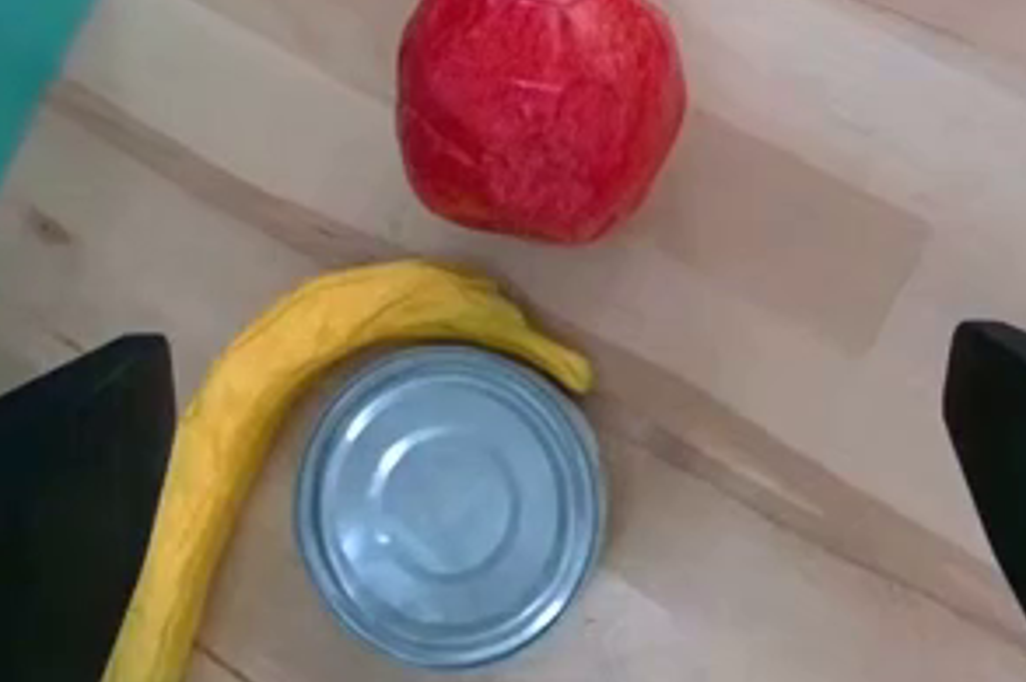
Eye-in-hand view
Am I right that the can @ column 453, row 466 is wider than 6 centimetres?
yes
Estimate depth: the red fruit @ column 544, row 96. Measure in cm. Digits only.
27.7
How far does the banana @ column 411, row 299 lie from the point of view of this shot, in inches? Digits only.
12.7
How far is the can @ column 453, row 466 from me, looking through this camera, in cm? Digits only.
31.2
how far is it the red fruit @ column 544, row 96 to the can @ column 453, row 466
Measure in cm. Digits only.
10.7
